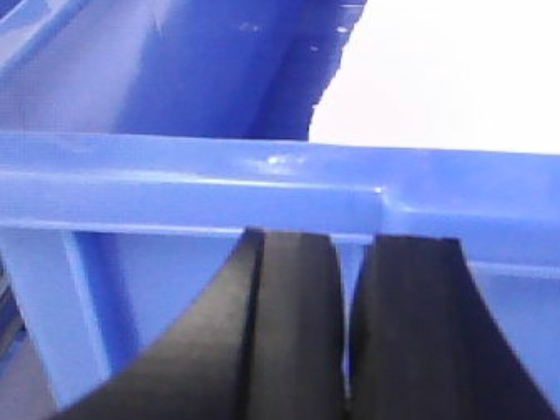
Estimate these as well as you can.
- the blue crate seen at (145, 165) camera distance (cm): 17.2
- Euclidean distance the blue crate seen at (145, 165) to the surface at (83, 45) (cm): 9.1
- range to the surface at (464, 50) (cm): 40.1
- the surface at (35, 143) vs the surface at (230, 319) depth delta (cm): 8.5
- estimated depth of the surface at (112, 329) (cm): 21.2
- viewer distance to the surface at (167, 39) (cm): 32.1
